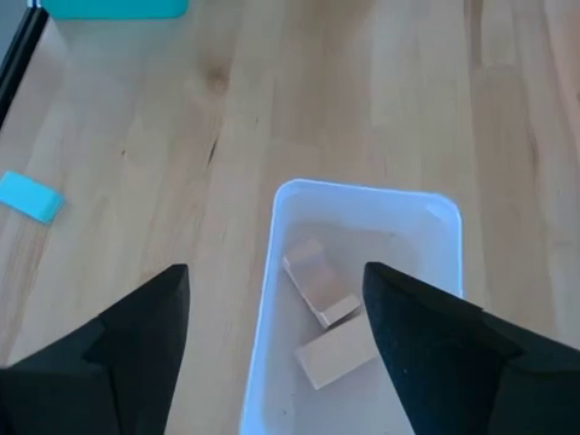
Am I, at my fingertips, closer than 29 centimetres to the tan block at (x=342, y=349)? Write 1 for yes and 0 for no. 1
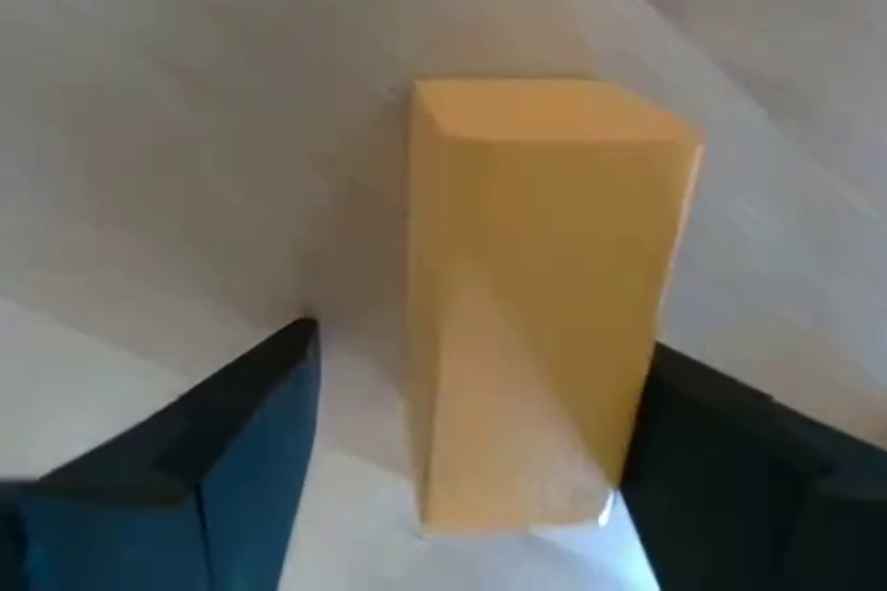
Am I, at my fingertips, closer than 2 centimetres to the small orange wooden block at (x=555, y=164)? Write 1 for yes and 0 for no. 0
